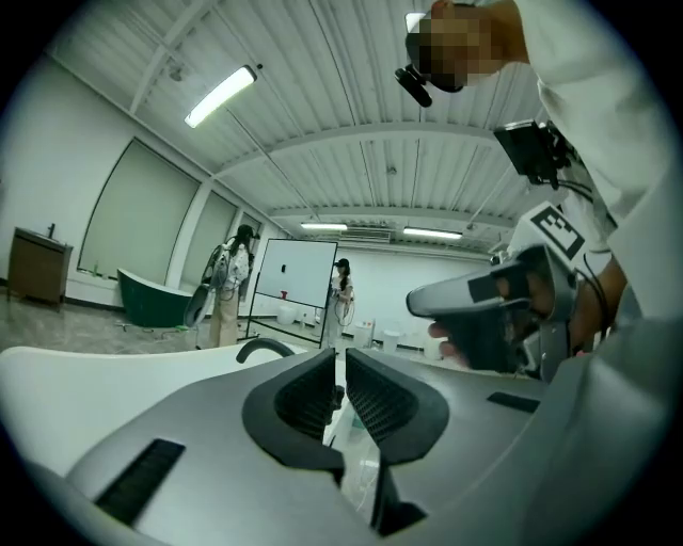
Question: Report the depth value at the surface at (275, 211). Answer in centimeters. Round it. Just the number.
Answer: 472

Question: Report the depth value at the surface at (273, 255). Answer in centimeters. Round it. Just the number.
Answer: 313

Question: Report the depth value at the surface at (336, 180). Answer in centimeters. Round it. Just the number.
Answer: 338

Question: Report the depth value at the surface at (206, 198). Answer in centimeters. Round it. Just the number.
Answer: 295

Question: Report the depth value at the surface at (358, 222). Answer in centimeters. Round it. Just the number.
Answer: 479

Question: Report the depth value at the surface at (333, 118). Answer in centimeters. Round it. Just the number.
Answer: 197

